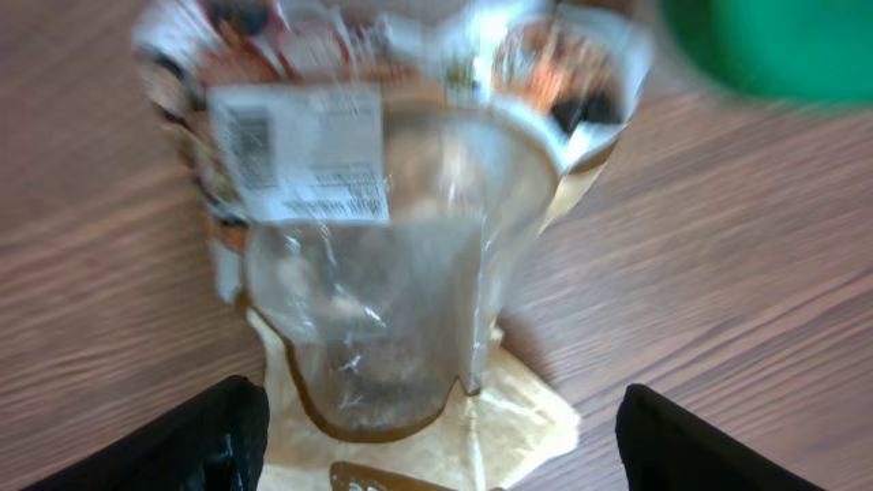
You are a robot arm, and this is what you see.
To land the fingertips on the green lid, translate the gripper 6.5cm right, 6.9cm up and 1.9cm forward.
